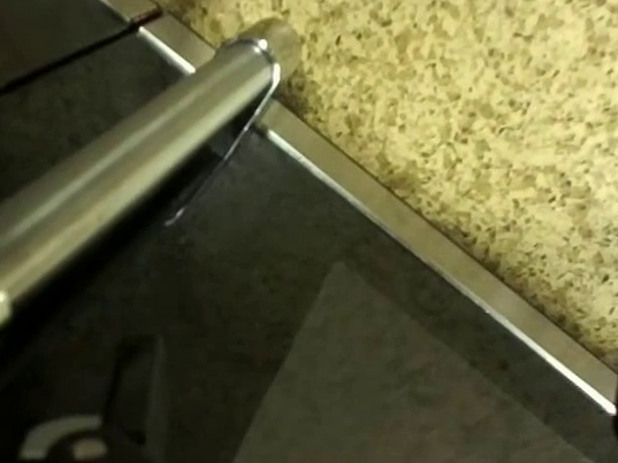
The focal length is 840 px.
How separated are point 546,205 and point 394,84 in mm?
74

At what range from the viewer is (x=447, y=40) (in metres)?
0.319

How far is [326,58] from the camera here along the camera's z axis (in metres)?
0.331

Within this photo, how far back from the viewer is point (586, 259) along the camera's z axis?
0.339 m

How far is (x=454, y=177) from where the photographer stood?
338 millimetres

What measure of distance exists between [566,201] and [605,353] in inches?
2.71

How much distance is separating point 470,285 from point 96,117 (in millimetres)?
167

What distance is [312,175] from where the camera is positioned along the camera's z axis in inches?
12.67

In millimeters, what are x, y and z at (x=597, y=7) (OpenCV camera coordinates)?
(98, -76, 303)

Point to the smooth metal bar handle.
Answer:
[96, 175]

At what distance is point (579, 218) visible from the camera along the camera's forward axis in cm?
33.3

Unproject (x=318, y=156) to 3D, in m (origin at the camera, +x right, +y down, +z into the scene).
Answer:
(0.003, -0.028, 0.328)

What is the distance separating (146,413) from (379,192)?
220mm

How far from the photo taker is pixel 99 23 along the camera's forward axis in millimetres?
277

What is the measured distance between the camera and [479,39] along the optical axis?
12.44 inches
